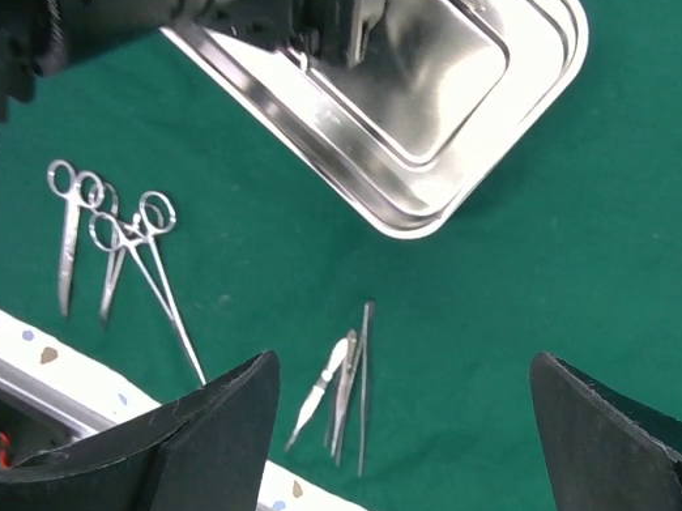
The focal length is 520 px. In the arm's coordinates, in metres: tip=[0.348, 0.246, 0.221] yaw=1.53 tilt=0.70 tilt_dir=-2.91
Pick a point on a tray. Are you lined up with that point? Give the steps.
Tray: at (469, 59)
Going straight down, the gripper lands at: (475, 267)
Error right in the image ≈ -0.006 m
Error up in the image ≈ 0.129 m
Image right, in the arm's axes = (cos(yaw), sin(yaw)) = (cos(1.53), sin(1.53)) = (0.041, 0.999)
Image up, in the arm's axes = (-sin(yaw), cos(yaw)) = (-0.999, 0.041)
Move = error right · image right + error up · image up = -0.006 · (0.041, 0.999) + 0.129 · (-0.999, 0.041) = (-0.129, -0.001) m
Target = tip + move = (0.348, 0.246) + (-0.129, -0.001) = (0.219, 0.245) m
Length of the move = √((-0.129)² + (-0.001)²) = 0.129 m
Lined up (within 0.02 m)? 0.129 ≥ 0.02, so no
